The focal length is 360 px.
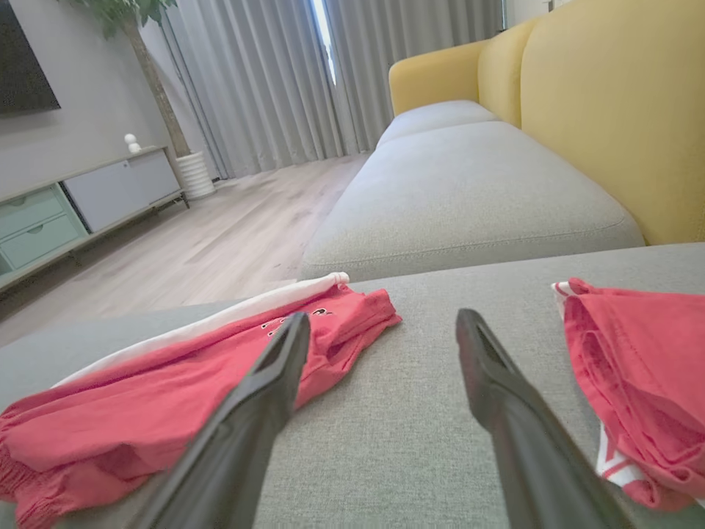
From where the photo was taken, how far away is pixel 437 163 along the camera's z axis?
89.8 cm

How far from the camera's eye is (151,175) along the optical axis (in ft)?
8.83

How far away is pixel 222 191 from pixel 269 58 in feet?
4.17

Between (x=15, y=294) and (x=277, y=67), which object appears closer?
(x=15, y=294)

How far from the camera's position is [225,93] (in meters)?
3.65

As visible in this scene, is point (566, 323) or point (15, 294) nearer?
point (566, 323)

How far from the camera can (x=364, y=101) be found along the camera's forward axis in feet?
11.27

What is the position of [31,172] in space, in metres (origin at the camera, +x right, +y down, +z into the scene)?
(-1.906, -0.545, 2.270)

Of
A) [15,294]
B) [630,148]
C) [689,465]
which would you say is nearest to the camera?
[689,465]

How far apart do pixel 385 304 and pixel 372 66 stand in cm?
348.5

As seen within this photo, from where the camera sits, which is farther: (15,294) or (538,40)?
(15,294)

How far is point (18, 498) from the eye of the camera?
0.674 feet

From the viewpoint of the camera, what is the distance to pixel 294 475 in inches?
8.07

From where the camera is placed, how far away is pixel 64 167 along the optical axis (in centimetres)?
246.4

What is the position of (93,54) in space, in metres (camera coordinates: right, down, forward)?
(-1.869, -1.520, 2.798)

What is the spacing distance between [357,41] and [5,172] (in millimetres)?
2672

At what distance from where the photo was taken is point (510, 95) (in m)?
1.44

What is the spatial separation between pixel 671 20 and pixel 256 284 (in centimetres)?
129.9

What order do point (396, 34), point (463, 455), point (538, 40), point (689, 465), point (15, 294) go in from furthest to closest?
1. point (396, 34)
2. point (15, 294)
3. point (538, 40)
4. point (463, 455)
5. point (689, 465)

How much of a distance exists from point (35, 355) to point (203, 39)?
12.501 feet

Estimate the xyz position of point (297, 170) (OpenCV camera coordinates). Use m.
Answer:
(-0.512, -0.877, 3.519)

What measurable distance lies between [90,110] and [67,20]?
603 millimetres

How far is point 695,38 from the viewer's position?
404mm
